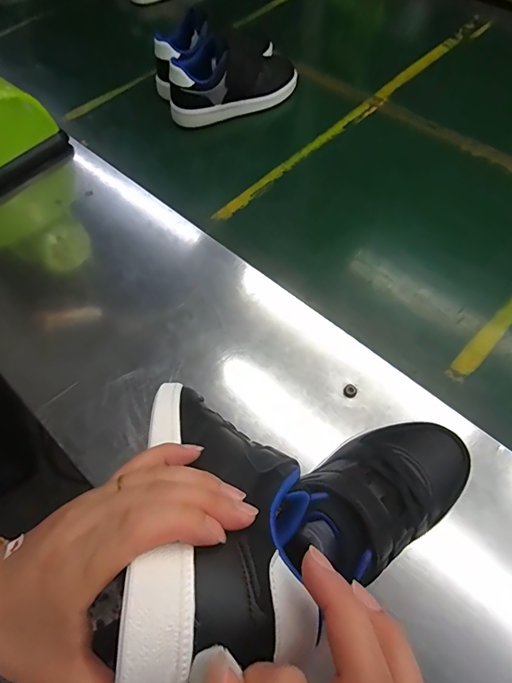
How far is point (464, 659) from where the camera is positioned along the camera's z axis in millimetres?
274

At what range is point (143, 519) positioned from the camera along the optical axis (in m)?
0.17

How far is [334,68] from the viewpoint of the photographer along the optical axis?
1.03 meters

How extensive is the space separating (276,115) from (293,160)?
0.405ft

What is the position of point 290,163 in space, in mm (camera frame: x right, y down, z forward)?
(49, -253, 568)

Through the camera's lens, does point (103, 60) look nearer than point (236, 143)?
No

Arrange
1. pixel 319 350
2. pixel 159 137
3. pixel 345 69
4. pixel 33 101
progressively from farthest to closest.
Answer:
pixel 345 69, pixel 159 137, pixel 33 101, pixel 319 350

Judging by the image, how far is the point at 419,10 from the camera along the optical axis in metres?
0.86

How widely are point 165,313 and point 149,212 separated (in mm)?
152

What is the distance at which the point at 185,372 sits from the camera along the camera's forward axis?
0.39m

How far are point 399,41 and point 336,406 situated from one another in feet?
3.20

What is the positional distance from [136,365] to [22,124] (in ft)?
1.21

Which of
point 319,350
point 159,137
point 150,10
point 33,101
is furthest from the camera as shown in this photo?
point 150,10

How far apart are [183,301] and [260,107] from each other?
381 mm

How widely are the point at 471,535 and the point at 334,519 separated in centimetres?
14.7

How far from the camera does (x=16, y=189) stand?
0.54m

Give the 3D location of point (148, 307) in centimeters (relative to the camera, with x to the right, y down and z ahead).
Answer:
(-11.6, -3.7, 42.9)

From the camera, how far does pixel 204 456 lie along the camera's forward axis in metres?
0.23

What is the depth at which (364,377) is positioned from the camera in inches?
14.95

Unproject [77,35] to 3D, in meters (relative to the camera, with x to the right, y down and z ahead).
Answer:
(-0.378, -0.647, 0.844)

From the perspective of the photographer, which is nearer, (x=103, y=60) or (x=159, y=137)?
(x=159, y=137)

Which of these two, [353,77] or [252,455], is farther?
[353,77]

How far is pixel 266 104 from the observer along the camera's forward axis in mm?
621
